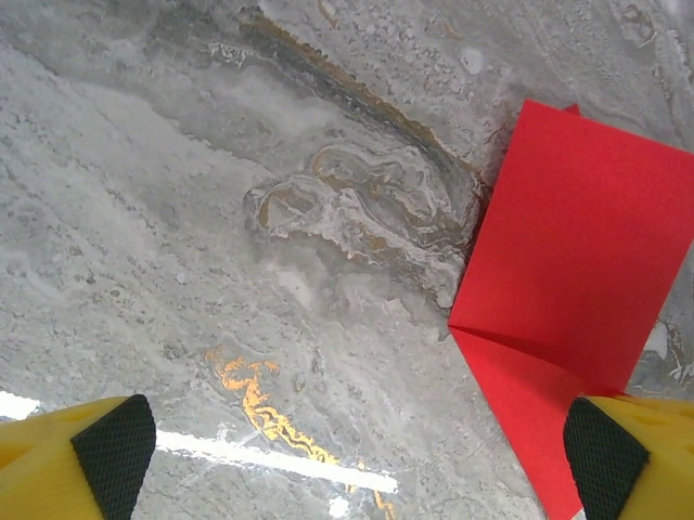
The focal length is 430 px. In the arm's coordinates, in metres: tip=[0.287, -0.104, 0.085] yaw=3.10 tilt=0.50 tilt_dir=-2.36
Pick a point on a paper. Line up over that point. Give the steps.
Paper: pixel (575, 271)
Going straight down, the gripper lands at: (290, 337)
Offset right in the picture ≈ 0.120 m
Offset up in the picture ≈ 0.023 m
Picture right, in the arm's axes = (cos(yaw), sin(yaw)) = (cos(3.10), sin(3.10)) = (-0.999, 0.042)
Picture up, in the arm's axes = (-sin(yaw), cos(yaw)) = (-0.042, -0.999)
Move = offset right * picture right + offset up * picture up = 0.120 * (-0.999, 0.042) + 0.023 * (-0.042, -0.999) = (-0.121, -0.018) m
Goal = tip + move = (0.287, -0.104) + (-0.121, -0.018) = (0.166, -0.122) m
Distance to move = sqrt((-0.121)^2 + (-0.018)^2) = 0.122 m
Already lined up (within 0.02 m)? 0.122 >= 0.02, so no
